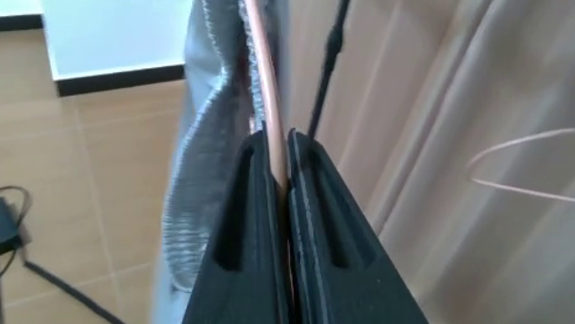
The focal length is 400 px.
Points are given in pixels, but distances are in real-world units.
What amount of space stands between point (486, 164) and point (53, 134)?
157.9 cm

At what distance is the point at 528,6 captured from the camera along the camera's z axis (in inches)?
26.94

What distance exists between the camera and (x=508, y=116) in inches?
30.22

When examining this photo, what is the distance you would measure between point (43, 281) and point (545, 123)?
1.302 metres

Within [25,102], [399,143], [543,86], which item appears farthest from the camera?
[25,102]

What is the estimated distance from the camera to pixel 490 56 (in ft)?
2.497

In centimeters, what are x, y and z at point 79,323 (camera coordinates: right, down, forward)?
(-57.3, 44.7, 105.2)

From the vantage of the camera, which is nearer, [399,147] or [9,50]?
[399,147]

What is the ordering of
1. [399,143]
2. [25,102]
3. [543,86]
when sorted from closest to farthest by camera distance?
[543,86] < [399,143] < [25,102]

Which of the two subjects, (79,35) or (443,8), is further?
(79,35)

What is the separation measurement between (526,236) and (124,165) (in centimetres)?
130.6

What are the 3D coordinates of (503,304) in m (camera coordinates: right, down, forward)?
(0.464, 0.308, 0.905)

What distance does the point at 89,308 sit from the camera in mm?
1088

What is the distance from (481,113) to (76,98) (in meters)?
1.683

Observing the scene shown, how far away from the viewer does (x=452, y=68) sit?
0.830m

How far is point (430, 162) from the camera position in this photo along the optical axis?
3.106 feet

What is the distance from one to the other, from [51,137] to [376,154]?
1.321 metres

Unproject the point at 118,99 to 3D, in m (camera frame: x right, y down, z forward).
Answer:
(-0.788, -0.289, 1.797)

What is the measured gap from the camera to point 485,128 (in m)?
0.813

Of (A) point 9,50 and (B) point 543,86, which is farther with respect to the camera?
(A) point 9,50

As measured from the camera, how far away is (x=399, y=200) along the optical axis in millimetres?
1074

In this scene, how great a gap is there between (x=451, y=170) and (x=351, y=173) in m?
0.354

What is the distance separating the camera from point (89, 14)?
67.97 inches
